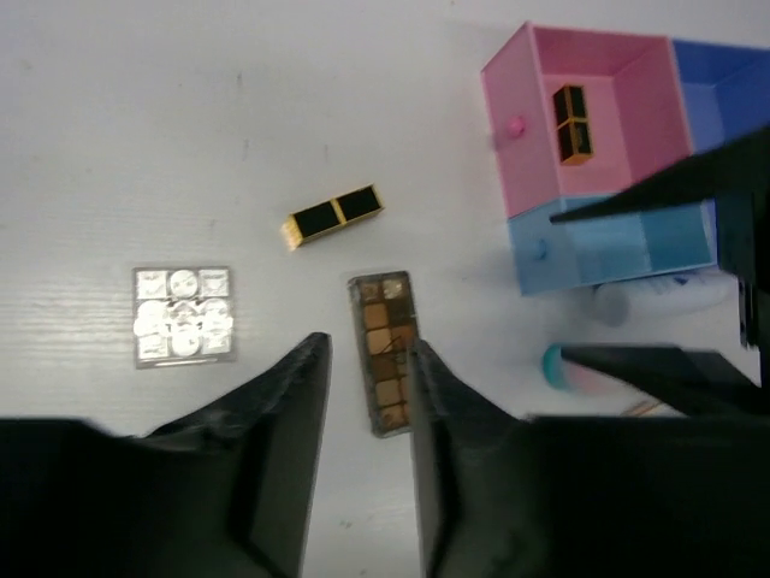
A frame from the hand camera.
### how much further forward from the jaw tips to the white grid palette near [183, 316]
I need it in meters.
about 0.118 m

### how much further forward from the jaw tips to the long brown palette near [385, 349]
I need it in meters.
about 0.127 m

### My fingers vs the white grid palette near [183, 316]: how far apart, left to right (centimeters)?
left by 13.9 cm

